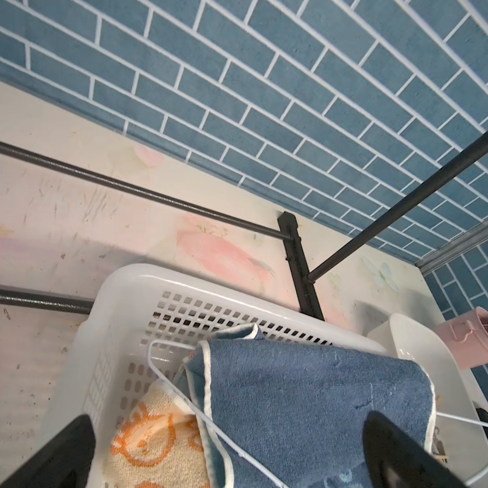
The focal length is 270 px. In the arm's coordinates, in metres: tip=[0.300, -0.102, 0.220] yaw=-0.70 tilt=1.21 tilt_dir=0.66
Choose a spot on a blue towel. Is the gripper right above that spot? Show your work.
Blue towel: pixel (302, 393)
Where the gripper would land: (127, 460)
Error right in the picture ≈ 0.142 m
Error up in the picture ≈ 0.052 m
Picture right, in the arm's axes = (cos(yaw), sin(yaw)) = (cos(-0.70), sin(-0.70)) = (0.765, -0.644)
Picture up, in the arm's axes = (-sin(yaw), cos(yaw)) = (0.644, 0.765)
Move = error right × picture right + error up × picture up = 0.142 × (0.765, -0.644) + 0.052 × (0.644, 0.765) = (0.142, -0.052) m
Target = tip + move = (0.300, -0.102) + (0.142, -0.052) = (0.442, -0.154) m
Length of the move = √(0.142² + (-0.052)²) = 0.151 m
Lined up (within 0.02 m)? 0.151 ≥ 0.02, so no
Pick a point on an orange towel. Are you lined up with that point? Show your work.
Orange towel: pixel (151, 438)
Where the gripper would land: (127, 460)
Error right in the picture ≈ 0.015 m
Error up in the picture ≈ 0.014 m
Picture right, in the arm's axes = (cos(yaw), sin(yaw)) = (cos(-0.70), sin(-0.70)) = (0.765, -0.644)
Picture up, in the arm's axes = (-sin(yaw), cos(yaw)) = (0.644, 0.765)
Move = error right × picture right + error up × picture up = 0.015 × (0.765, -0.644) + 0.014 × (0.644, 0.765) = (0.020, 0.001) m
Target = tip + move = (0.300, -0.102) + (0.020, 0.001) = (0.320, -0.101) m
Length of the move = √(0.020² + 0.001²) = 0.02002 m
Lined up (within 0.02 m)? 0.02002 ≥ 0.02, so no
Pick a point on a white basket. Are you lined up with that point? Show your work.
White basket: pixel (142, 279)
Where the gripper would land: (127, 460)
Error right in the picture ≈ -0.025 m (measured in the arm's xy plane; from this camera angle, the point appears right of the landing spot)
Error up in the picture ≈ 0.111 m
Picture right, in the arm's axes = (cos(yaw), sin(yaw)) = (cos(-0.70), sin(-0.70)) = (0.765, -0.644)
Picture up, in the arm's axes = (-sin(yaw), cos(yaw)) = (0.644, 0.765)
Move = error right × picture right + error up × picture up = -0.025 × (0.765, -0.644) + 0.111 × (0.644, 0.765) = (0.052, 0.101) m
Target = tip + move = (0.300, -0.102) + (0.052, 0.101) = (0.352, -0.001) m
Length of the move = √(0.052² + 0.101²) = 0.114 m
Lined up (within 0.02 m)? 0.114 ≥ 0.02, so no
